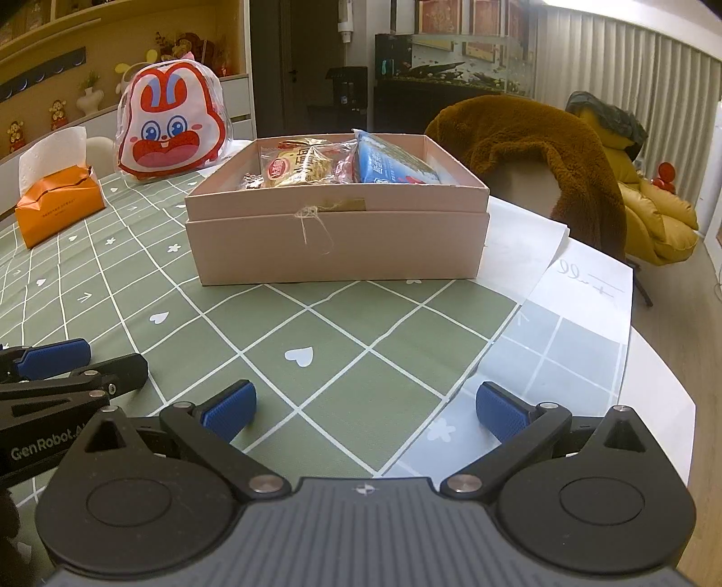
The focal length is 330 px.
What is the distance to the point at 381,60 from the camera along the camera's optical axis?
183.5 cm

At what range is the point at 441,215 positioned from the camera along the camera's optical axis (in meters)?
0.200

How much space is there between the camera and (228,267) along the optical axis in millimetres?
215

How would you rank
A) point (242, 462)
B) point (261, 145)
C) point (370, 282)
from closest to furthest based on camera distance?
point (242, 462)
point (370, 282)
point (261, 145)

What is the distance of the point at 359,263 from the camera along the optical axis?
21.9 centimetres

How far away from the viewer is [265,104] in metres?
2.616

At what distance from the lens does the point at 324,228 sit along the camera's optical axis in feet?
0.662

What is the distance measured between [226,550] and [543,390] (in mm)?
162

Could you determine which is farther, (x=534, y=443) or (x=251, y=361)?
(x=251, y=361)

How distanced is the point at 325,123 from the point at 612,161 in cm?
192.8

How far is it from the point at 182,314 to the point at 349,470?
14.9 cm

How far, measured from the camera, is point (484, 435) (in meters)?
0.136

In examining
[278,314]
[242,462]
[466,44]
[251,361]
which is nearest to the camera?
[242,462]

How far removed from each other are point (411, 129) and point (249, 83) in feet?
3.755

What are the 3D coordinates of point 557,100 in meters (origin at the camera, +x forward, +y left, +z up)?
(3.194, -2.472, 2.627)

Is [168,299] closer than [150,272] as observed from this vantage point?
Yes

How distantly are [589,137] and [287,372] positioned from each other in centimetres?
65.2

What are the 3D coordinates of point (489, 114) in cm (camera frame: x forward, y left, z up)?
(60.1, -26.7, 40.7)

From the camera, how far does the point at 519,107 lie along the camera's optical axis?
0.562m

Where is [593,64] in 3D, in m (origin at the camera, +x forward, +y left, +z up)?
(2.518, -2.743, 2.883)

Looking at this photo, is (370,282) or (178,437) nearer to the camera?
(178,437)

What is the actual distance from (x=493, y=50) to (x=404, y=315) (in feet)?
7.016

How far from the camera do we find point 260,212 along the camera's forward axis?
0.193 meters
